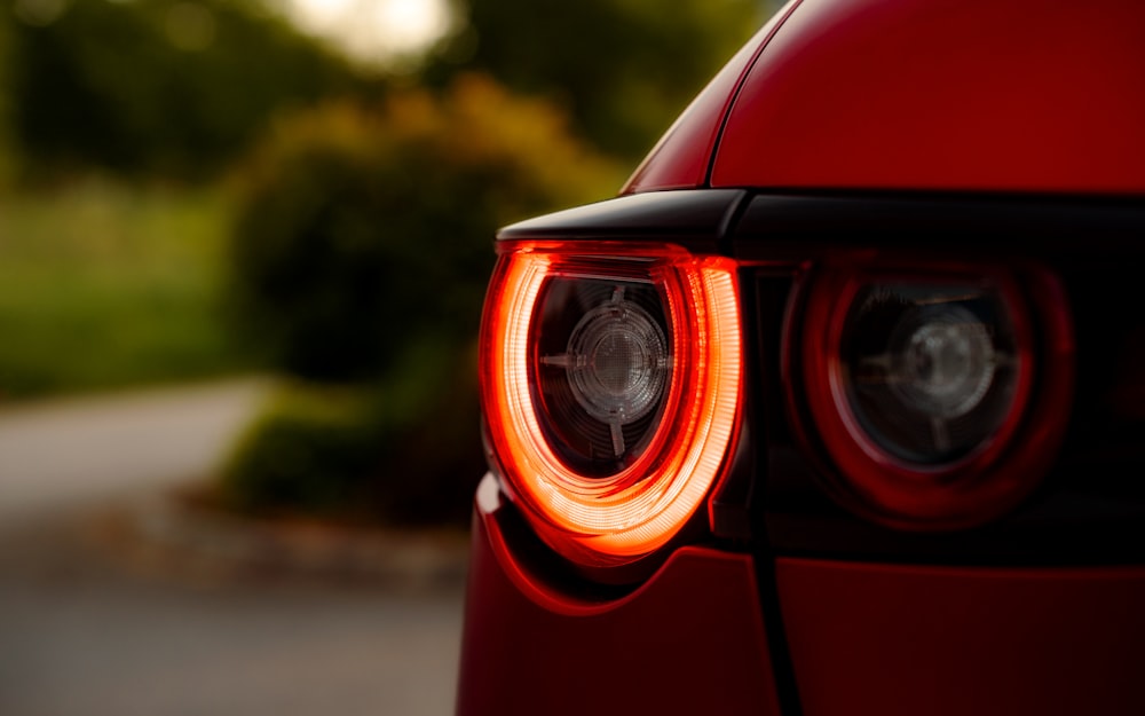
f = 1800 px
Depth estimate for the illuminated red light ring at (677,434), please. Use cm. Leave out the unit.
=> 74.2
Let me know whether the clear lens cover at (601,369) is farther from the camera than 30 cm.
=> yes
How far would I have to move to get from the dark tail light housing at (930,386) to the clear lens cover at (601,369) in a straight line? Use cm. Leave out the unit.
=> 15.2
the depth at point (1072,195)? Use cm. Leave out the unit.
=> 68.1
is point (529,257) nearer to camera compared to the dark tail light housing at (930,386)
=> no
